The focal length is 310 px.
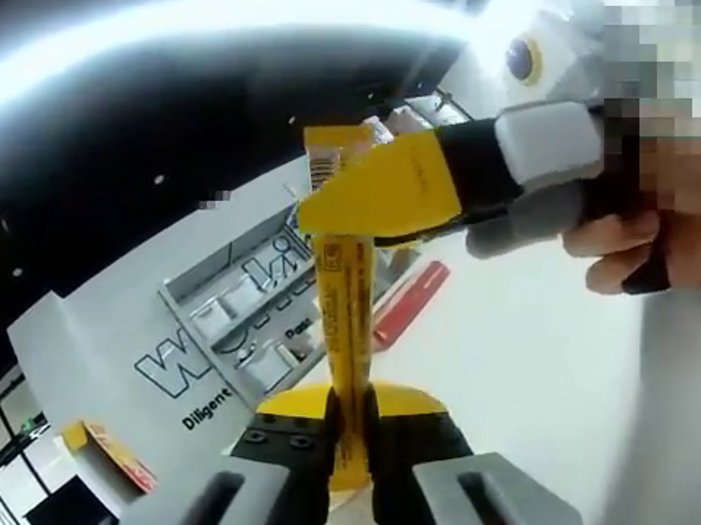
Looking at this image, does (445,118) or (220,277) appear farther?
(220,277)

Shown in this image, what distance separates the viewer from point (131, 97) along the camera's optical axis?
5.191 feet

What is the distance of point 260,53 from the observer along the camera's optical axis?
7.089ft

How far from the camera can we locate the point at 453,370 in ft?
0.991

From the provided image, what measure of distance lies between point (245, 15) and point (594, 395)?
2535mm

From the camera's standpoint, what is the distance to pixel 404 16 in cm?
273.8

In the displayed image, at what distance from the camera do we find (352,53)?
2943 millimetres

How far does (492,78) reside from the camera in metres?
3.697

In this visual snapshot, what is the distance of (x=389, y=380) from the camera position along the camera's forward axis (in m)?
0.435

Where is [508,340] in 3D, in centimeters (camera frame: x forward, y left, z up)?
(25.6, -14.5, -7.5)

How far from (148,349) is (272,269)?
4.782 feet

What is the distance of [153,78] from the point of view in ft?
5.291

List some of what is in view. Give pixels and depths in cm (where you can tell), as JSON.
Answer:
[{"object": "white table", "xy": [546, 355], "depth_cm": 19.0}, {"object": "red flat packet", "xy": [409, 304], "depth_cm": 63.7}, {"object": "coffee pouch", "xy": [345, 318]}]

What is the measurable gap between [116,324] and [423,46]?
5009 mm

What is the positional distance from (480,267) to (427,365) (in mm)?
242

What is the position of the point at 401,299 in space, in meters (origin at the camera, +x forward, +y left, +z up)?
(0.638, -0.105, -0.078)

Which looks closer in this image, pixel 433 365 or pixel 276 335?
pixel 433 365
